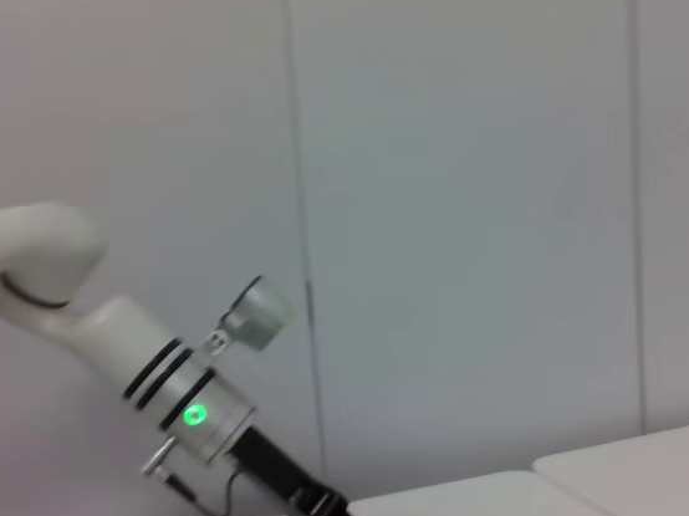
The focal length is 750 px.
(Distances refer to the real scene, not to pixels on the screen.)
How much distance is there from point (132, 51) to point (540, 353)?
1.790 feet

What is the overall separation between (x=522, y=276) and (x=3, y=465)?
0.57m

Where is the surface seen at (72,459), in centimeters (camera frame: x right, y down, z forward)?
(-26.7, 19.8, 74.8)

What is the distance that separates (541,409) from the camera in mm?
876

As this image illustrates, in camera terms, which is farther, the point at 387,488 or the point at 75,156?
the point at 387,488

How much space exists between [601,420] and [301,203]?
0.44 m

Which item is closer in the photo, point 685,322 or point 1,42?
point 1,42

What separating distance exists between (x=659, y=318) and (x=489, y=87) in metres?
0.35

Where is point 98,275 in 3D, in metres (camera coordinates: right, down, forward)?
(-0.241, 0.017, 0.748)

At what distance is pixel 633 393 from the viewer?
0.90m

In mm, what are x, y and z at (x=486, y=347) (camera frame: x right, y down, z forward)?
(162, 102, 853)

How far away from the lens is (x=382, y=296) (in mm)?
819

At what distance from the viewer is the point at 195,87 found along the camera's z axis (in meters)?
0.75

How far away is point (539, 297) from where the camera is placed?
86.0 centimetres

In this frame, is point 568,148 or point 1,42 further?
point 568,148

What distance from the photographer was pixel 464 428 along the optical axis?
0.86 meters

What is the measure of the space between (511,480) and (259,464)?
1.130 feet

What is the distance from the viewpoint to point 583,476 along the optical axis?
30.47 inches

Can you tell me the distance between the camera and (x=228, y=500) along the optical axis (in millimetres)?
781

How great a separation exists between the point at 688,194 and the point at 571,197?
14.9cm

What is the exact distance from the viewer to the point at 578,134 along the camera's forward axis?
0.85m
